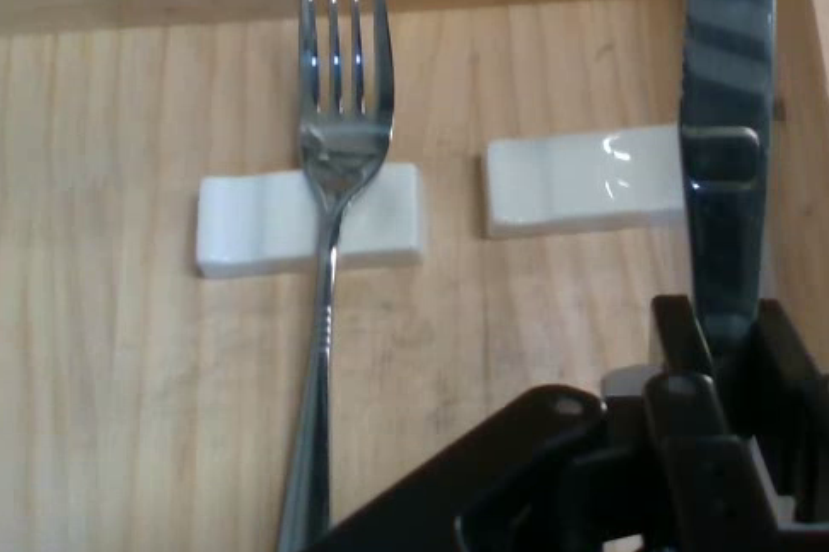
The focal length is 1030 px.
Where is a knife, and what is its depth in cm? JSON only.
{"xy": [727, 91], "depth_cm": 16.1}
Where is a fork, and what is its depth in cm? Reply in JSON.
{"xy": [340, 138], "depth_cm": 34.1}
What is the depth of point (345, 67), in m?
0.352
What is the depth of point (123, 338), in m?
0.346
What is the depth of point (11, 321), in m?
0.349
